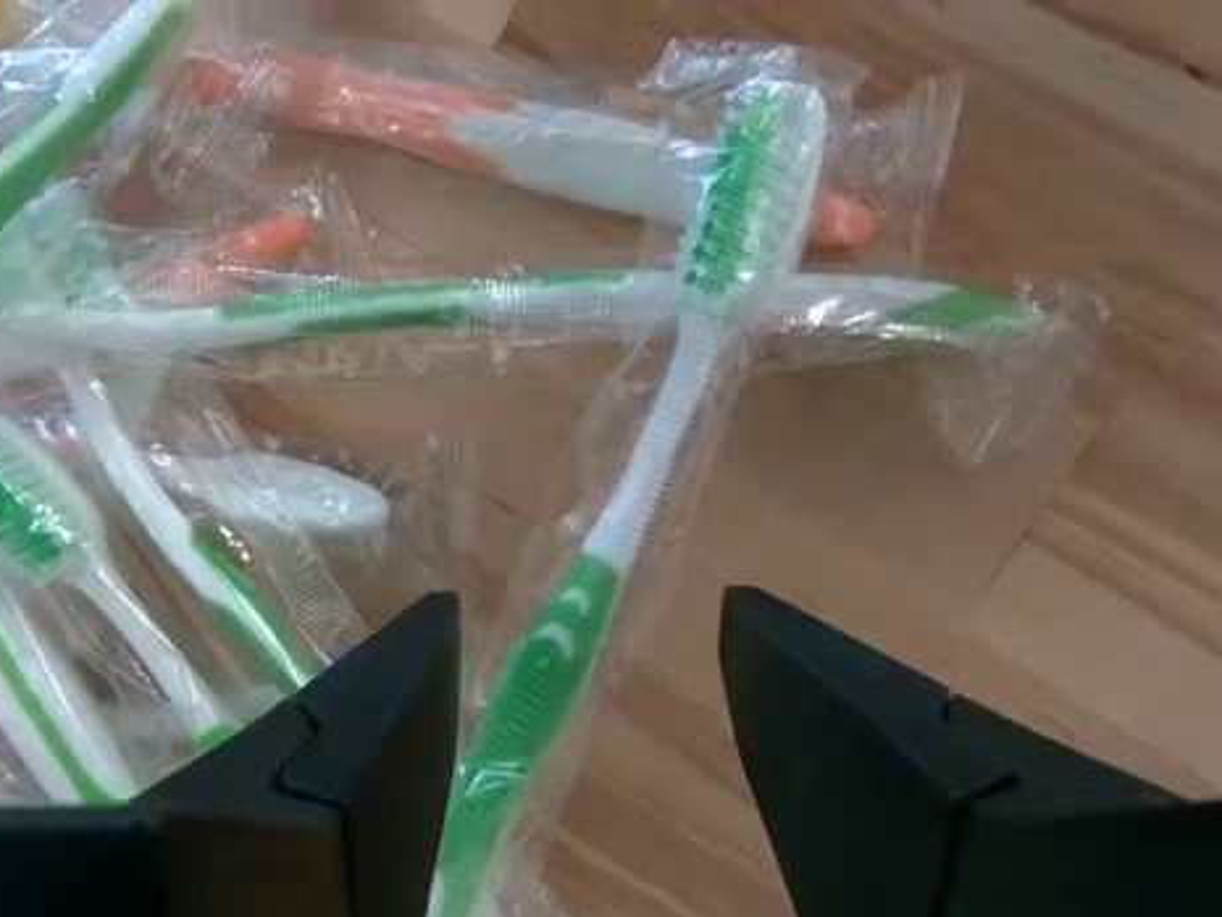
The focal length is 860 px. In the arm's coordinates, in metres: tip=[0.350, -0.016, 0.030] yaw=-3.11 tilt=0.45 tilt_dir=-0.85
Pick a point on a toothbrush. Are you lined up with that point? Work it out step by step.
Toothbrush: pixel (745, 240)
Going straight down, the gripper lands at: (649, 582)
Offset right in the image ≈ 0.017 m
Offset up in the image ≈ 0.052 m
Image right, in the arm's axes = (cos(yaw), sin(yaw)) = (cos(-3.11), sin(-3.11)) = (-1.000, -0.032)
Image up, in the arm's axes = (-sin(yaw), cos(yaw)) = (0.032, -1.000)
Move = offset right × image right + offset up × image up = 0.017 × (-1.000, -0.032) + 0.052 × (0.032, -1.000) = (-0.015, -0.053) m
Target = tip + move = (0.350, -0.016) + (-0.015, -0.053) = (0.335, -0.069) m
Distance to move = √((-0.015)² + (-0.053)²) = 0.055 m
Lined up (within 0.02 m)? 0.055 ≥ 0.02, so no
